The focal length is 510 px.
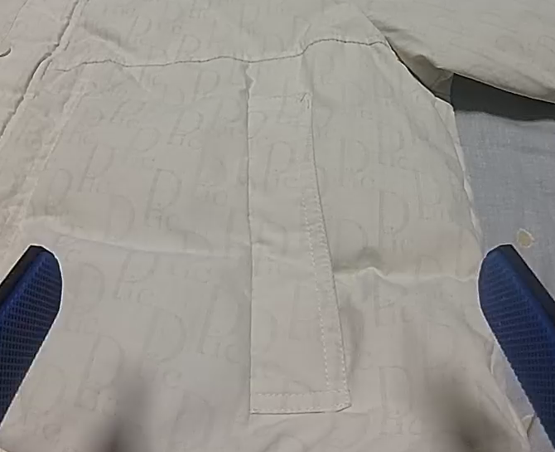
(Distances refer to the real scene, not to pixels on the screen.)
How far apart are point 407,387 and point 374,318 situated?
0.108ft

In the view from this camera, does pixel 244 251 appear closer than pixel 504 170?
Yes

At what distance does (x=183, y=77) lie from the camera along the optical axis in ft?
0.937

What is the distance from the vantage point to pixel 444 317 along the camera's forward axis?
7.72 inches

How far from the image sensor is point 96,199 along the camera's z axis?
0.232 m

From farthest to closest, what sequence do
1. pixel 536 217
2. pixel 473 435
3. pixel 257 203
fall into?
pixel 536 217
pixel 257 203
pixel 473 435

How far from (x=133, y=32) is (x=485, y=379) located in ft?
0.939

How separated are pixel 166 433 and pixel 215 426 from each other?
17mm

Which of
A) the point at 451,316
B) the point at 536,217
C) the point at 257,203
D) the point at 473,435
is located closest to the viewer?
the point at 473,435

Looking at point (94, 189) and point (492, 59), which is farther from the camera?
point (492, 59)

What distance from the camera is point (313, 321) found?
19.8 centimetres

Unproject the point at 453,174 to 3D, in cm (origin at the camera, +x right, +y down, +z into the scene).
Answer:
(9.0, -2.4, 25.0)

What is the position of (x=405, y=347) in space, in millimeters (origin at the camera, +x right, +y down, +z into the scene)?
(48, 48, 188)

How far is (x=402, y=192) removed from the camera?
237 mm

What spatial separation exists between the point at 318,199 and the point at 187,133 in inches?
3.09

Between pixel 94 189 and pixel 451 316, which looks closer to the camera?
pixel 451 316

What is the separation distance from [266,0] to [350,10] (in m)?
0.059

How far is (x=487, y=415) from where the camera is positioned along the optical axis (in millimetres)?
164

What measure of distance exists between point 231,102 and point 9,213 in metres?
0.134

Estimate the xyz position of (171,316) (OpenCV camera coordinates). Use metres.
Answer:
(-0.041, 0.036, 0.196)

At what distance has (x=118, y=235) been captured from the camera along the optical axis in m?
0.221

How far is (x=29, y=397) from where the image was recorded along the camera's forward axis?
169 mm

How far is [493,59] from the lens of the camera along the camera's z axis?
0.950 ft
